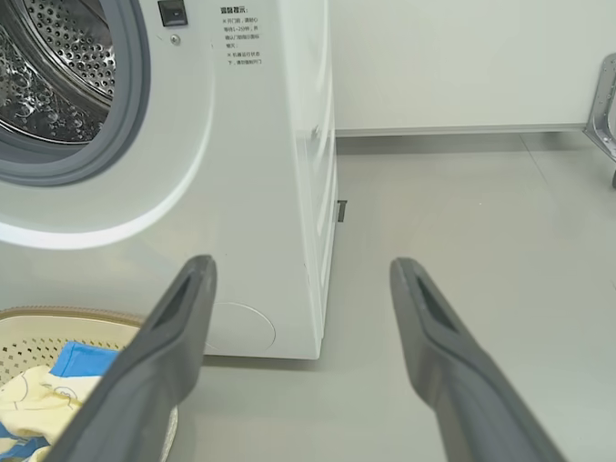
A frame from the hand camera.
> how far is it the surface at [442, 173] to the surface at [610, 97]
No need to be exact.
approx 0.35 m
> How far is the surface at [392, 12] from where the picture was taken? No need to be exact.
0.82 m, roughly.
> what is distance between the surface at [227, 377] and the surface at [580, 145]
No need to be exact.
Approximately 0.88 m.
